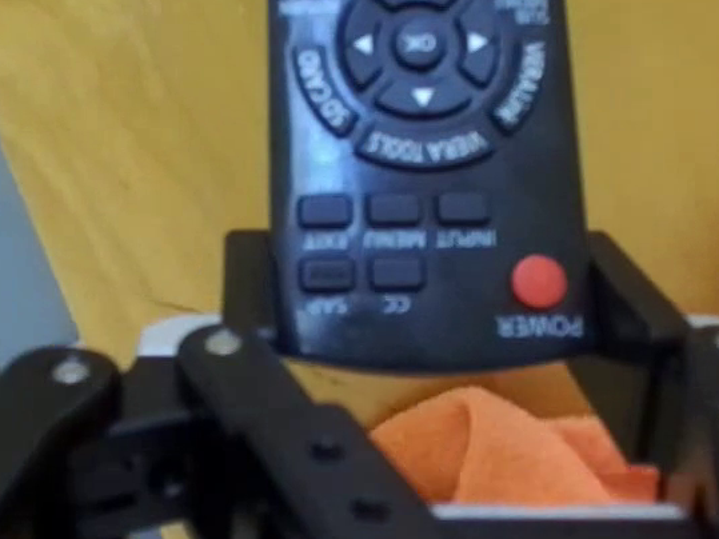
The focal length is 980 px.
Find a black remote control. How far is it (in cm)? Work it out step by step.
Location: (430, 222)
Endpoints: (269, 41), (565, 30)
Size in pixels = sqrt((565 - 269)**2 + (41 - 30)**2) = 296 px
Real size ~ 4.7 cm
Distance from the camera = focal length * real size / size in pixels = 980 * 4.7 / 296 = 15.6 cm
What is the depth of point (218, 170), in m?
0.319
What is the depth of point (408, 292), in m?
0.147
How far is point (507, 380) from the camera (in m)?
0.308
